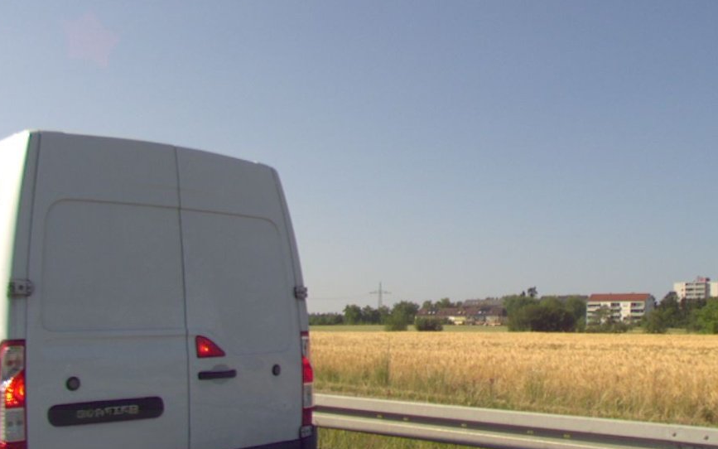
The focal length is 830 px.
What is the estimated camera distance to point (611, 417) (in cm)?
549

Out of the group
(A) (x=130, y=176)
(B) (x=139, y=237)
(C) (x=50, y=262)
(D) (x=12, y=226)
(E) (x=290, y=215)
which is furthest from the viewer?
(D) (x=12, y=226)

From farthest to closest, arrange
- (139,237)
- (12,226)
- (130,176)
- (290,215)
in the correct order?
1. (12,226)
2. (290,215)
3. (130,176)
4. (139,237)

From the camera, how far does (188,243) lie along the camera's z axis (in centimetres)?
337

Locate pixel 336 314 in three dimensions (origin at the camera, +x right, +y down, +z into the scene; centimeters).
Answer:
(-10, 40, 374)

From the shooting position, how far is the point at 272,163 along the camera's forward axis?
12.0 feet

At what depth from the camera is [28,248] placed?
13.5ft

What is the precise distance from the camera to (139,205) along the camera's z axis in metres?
3.26

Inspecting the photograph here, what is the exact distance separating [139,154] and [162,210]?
0.80ft

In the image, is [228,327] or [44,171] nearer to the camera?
[228,327]

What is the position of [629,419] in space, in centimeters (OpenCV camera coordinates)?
(184, 129, 539)

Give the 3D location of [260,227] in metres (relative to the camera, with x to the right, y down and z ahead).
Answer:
(-0.41, 0.02, 3.60)

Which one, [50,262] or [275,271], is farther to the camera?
[50,262]

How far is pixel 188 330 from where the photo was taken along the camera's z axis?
325 cm

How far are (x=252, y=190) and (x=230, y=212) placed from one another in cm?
15

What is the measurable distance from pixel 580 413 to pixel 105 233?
3.58m

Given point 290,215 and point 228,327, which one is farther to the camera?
point 290,215

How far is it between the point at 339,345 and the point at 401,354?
1.24 feet

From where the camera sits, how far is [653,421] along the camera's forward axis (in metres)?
5.27

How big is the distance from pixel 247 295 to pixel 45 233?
1.13 m

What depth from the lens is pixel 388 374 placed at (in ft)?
13.0

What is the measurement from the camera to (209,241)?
3415 mm

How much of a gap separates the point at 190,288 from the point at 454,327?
5.18ft
